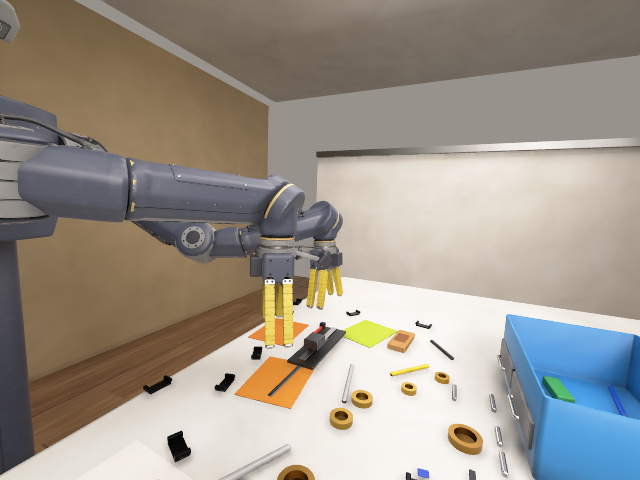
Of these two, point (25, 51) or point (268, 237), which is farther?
point (25, 51)

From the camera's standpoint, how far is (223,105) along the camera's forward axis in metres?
3.10

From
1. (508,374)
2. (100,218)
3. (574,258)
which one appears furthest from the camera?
(574,258)

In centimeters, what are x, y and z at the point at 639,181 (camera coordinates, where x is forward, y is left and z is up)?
(185.1, -200.4, 36.7)

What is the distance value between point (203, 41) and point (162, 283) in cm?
216.6

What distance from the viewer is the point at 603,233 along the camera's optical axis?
1947mm

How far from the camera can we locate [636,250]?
1.89 metres

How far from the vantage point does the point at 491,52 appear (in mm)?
2592

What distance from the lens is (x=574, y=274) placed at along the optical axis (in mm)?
2032

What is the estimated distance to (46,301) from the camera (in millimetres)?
1884

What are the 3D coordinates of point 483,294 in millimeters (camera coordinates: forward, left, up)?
(2280, -1263, -421)

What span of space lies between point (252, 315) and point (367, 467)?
270.1 centimetres

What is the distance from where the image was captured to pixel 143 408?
621 mm

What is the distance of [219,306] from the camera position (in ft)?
10.76

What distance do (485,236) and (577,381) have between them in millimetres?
1624

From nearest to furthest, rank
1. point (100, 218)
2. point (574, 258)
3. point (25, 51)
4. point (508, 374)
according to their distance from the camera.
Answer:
point (100, 218)
point (508, 374)
point (25, 51)
point (574, 258)

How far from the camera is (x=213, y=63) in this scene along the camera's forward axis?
3.00 m

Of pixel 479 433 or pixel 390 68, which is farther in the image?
pixel 390 68

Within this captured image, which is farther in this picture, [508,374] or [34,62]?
[34,62]

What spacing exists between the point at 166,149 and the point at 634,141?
334.9 centimetres

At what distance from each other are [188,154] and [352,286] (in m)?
2.10

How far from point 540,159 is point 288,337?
2342mm

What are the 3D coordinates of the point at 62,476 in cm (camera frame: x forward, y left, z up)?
(46.4, 40.5, -37.2)
